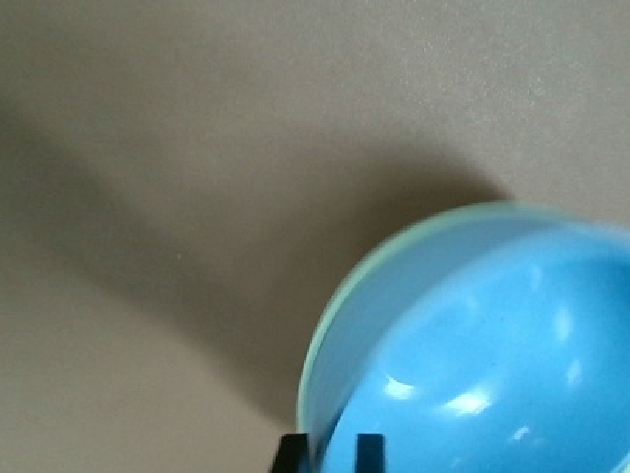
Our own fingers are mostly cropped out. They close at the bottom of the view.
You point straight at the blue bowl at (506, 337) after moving 0.058 m right and 0.024 m up.
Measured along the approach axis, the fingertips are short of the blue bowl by 0.052 m.
